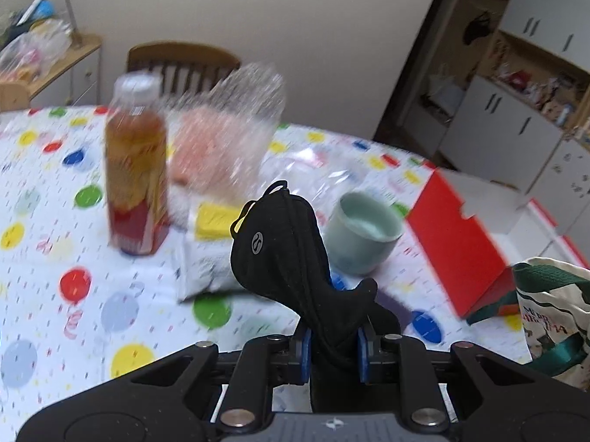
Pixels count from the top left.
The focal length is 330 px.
gripper aperture needed for the pale green mug @ (347, 245)? Measure in m. Number only. -> 0.082
From the camera's point of view, which is nearer: the pale green mug @ (347, 245) or the cloth bag @ (572, 337)? -> cloth bag
